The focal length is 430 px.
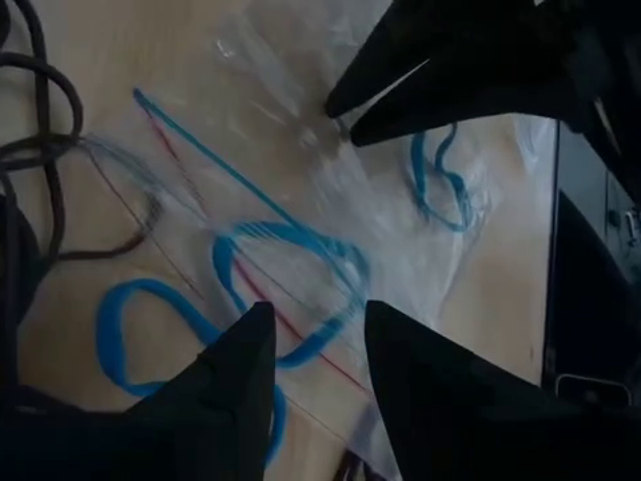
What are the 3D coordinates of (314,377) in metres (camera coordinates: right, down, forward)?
(-0.002, 0.051, 0.160)

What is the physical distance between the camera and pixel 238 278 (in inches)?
5.39

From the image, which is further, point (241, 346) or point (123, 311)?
point (123, 311)

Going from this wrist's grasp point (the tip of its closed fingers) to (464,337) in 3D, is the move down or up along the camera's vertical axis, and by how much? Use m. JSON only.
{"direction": "down", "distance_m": 0.034}

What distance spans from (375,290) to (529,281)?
0.190 m

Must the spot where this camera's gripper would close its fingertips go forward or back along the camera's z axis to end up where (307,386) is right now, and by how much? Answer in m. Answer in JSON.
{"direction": "forward", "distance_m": 0.047}

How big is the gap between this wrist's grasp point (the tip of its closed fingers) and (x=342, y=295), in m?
0.065

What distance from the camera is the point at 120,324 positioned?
108mm

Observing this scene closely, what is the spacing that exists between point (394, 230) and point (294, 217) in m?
0.063

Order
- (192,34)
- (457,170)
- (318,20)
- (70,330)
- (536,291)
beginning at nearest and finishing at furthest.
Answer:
(70,330) < (192,34) < (318,20) < (457,170) < (536,291)

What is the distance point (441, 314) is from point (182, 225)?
156 mm

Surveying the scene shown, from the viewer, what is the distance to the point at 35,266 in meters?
0.091

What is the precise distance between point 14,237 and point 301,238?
0.092 m

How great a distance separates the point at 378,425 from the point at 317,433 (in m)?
0.039

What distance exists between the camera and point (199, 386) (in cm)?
6.2

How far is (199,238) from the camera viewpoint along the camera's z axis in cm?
12.7

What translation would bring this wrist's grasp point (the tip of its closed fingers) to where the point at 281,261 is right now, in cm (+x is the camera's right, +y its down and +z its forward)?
(-1.5, -1.3, 4.1)

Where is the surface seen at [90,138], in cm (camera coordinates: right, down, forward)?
(-5.8, -2.6, 10.5)

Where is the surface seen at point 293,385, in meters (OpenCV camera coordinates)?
(-0.010, 0.051, 0.152)

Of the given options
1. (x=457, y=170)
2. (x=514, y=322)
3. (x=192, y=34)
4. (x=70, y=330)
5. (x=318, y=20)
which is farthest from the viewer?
(x=514, y=322)

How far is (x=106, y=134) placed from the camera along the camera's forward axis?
10.8 centimetres

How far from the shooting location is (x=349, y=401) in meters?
0.174

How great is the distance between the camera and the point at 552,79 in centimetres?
13.9

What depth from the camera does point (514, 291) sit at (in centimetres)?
30.8

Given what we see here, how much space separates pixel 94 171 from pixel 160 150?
2.0 centimetres

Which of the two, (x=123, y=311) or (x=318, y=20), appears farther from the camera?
(x=318, y=20)

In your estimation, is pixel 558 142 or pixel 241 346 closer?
pixel 241 346
